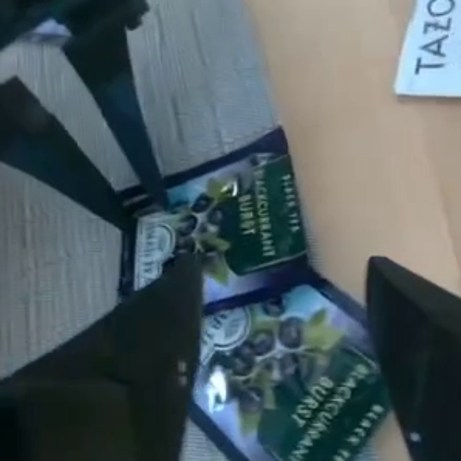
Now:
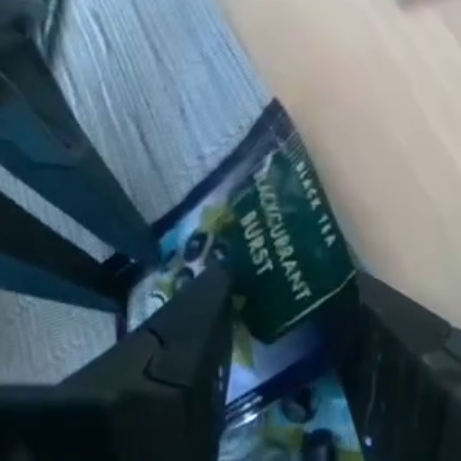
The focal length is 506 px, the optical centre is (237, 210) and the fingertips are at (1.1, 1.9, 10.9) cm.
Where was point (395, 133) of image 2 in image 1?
[365, 175]
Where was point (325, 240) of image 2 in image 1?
[291, 228]
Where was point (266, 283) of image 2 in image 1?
[245, 240]
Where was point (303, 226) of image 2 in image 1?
[277, 215]
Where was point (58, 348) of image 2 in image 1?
[69, 248]
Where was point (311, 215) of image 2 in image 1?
[285, 210]
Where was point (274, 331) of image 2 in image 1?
[244, 269]
